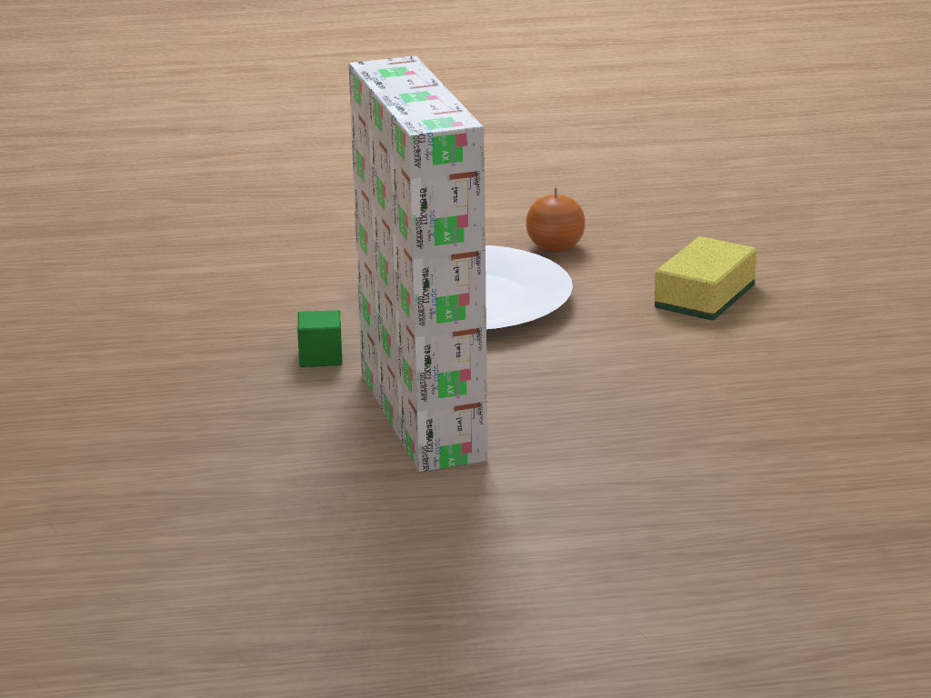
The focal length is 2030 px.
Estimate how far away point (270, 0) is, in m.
2.958
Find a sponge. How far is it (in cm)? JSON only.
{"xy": [705, 278], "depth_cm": 193.6}
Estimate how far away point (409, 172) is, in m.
1.573
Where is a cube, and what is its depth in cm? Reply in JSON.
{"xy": [319, 338], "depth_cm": 185.5}
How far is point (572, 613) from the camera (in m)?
1.493
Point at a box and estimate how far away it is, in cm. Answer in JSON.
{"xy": [421, 259], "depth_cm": 160.4}
